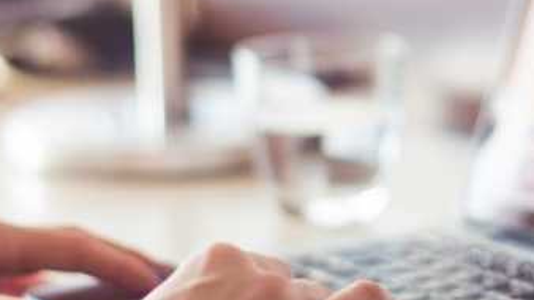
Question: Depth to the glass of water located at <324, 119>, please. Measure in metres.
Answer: 1.16m

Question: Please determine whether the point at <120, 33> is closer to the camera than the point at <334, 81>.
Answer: No

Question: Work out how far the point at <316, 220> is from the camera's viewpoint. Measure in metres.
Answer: 1.16m

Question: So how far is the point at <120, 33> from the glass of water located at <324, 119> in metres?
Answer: 0.43m

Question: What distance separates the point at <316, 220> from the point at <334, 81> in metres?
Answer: 0.09m

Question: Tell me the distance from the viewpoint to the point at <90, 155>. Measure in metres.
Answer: 1.26m

